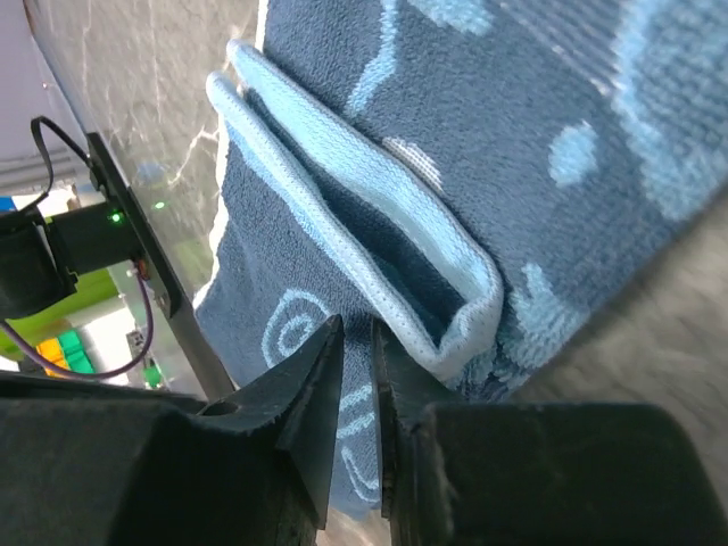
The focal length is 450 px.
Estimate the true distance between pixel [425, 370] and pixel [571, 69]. About 6.5 cm
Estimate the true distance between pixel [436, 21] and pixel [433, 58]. About 0.7 cm
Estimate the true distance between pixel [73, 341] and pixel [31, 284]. About 197.2 cm
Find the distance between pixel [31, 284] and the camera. About 37.9 cm
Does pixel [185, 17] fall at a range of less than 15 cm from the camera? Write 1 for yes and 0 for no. 0
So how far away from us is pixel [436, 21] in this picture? About 9.1 cm
